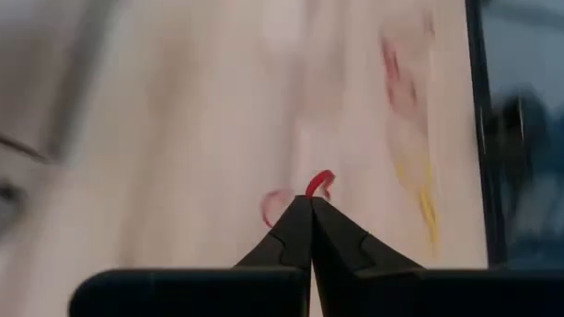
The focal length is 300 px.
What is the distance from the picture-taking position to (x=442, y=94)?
1.039 ft

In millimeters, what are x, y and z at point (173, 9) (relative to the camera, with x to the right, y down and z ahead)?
(-112, -154, 308)

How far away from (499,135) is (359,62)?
0.160 m

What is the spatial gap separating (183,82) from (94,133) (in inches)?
3.63

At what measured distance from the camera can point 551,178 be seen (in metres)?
0.302

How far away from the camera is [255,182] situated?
27.1 cm

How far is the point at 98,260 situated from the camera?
0.786 ft

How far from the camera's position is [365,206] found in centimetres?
27.6

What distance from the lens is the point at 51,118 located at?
0.868ft

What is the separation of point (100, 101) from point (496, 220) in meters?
0.392

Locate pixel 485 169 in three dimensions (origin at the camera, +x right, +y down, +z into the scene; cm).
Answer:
(20.6, 1.1, 29.8)

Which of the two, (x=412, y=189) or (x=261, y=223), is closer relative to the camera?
(x=261, y=223)

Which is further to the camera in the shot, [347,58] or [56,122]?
[347,58]

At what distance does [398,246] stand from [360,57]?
19.6cm

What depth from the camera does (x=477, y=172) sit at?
297mm

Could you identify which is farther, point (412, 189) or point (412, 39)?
point (412, 39)

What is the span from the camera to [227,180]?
0.880 ft
